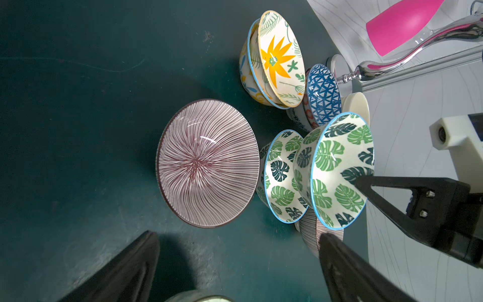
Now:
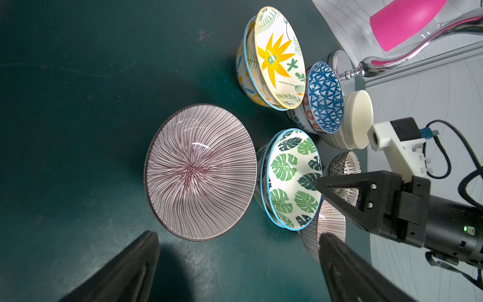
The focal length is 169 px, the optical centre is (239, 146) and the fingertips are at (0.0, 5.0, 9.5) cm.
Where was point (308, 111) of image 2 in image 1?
[308, 110]
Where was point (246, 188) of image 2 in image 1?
[248, 181]
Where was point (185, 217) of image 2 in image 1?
[191, 206]
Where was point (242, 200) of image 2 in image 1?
[245, 193]
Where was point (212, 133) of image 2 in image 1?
[217, 128]
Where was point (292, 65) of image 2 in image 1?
[292, 66]
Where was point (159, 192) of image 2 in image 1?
[167, 182]
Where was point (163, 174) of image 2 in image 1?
[170, 165]
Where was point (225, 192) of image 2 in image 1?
[229, 185]
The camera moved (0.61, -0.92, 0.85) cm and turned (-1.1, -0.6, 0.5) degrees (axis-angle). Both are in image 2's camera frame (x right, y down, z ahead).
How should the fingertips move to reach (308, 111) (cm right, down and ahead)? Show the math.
In image 1: (308, 110)
Lens distortion: small
Without the rotation = (308, 110) rotated by (1.1, 0.6, -0.5) degrees = (310, 106)
Parallax in y = 106 − 111 = -5 px, too small to triangulate
Depth by eye ≈ 26.3 cm
Right of the camera ≈ 10.8 cm
Down from the camera ≈ -5.2 cm
Offset = (right, down, depth) − fingertips = (10.8, -5.2, 26.3) − (0.0, 5.0, 9.5) = (10.8, -10.2, 16.8) cm
Between the fingers? no
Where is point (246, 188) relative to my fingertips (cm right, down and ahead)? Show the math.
In image 1: (248, 181)
Lens distortion: small
Without the rotation = (248, 181) rotated by (1.1, 0.6, -0.5) degrees = (250, 178)
Parallax in y = 178 − 188 = -10 px
Pixels from centre = 178 − 146 = 32 px
Depth = (focal length × move down − pixels from centre × move ahead) / parallax = (169 × (-0.92) − 32 × 0.85) / (-10) = (-155.48 − 27.2) / (-10) = -182.68 / (-10) = 18.3 cm
Right of the camera ≈ 0.8 cm
Down from the camera ≈ 4.2 cm
Offset = (right, down, depth) − fingertips = (0.8, 4.2, 18.3) − (0.0, 5.0, 9.5) = (0.8, -0.8, 8.8) cm
Between the fingers? no
